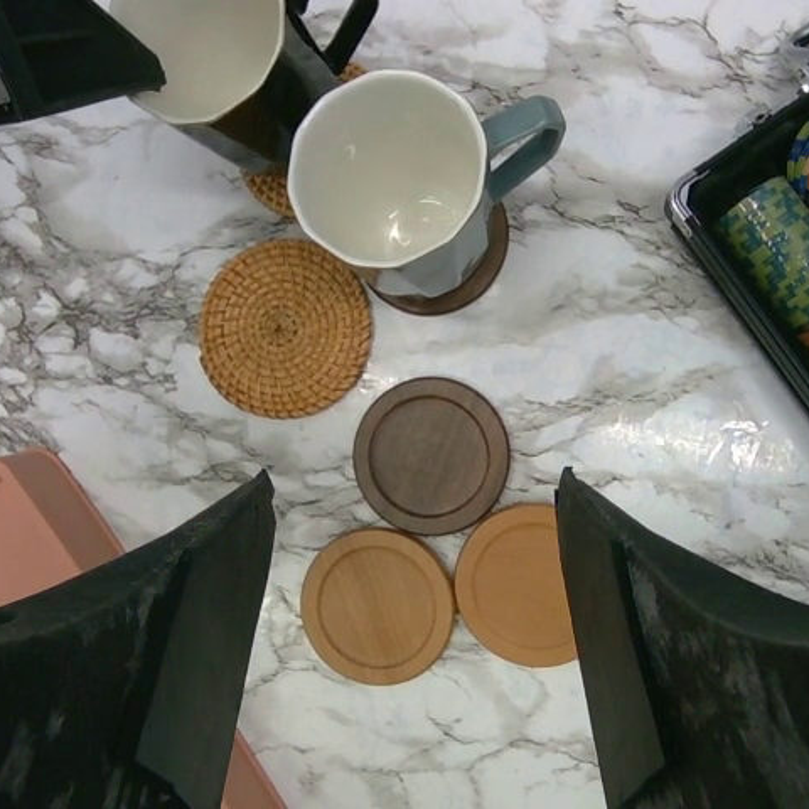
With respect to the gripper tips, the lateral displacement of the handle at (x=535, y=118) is 4.7 cm right.
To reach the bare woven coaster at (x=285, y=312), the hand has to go left.
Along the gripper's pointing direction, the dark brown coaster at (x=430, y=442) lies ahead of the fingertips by 14.7 cm.
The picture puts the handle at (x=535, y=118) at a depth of 27.4 cm.
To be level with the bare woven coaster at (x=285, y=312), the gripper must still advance 21.5 cm.
